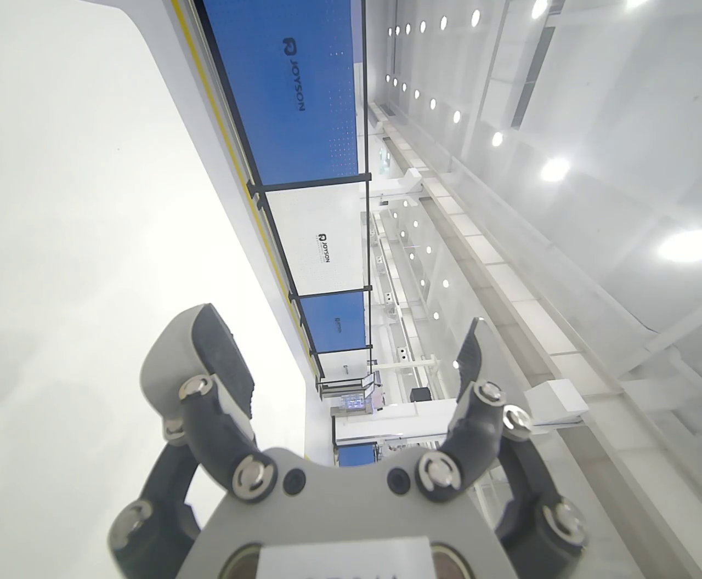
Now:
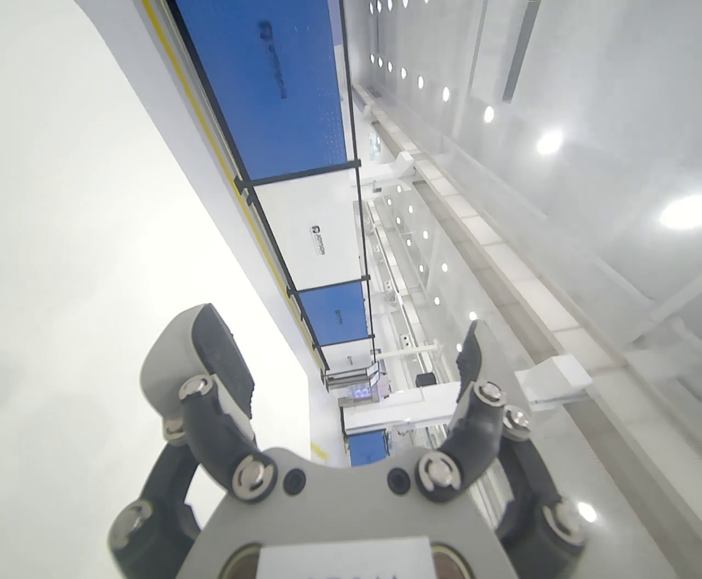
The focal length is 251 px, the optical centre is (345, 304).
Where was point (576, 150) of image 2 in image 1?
[581, 178]
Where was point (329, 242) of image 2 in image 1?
[334, 250]
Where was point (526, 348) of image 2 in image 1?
[522, 370]
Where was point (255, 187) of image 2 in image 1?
[267, 193]
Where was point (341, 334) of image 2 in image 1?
[339, 342]
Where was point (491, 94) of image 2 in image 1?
[500, 119]
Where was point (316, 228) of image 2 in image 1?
[322, 236]
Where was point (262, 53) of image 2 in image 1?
[284, 66]
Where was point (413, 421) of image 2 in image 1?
[405, 436]
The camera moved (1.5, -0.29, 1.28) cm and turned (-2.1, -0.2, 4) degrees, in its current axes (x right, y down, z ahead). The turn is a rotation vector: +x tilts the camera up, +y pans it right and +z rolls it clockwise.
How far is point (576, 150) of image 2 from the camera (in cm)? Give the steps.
Match in image 1: (581, 178)
Lens distortion: too large to triangulate
Depth by eye ≈ 277.8 cm
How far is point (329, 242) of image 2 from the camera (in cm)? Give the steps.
Match in image 1: (334, 250)
Lens distortion: small
Corrected for the turn = (334, 250) rotated by (2.1, 0.2, -4) degrees = (331, 241)
Parallax in x = 331 − 329 = 2 px, too small to triangulate
Depth by eye ≈ 249.9 cm
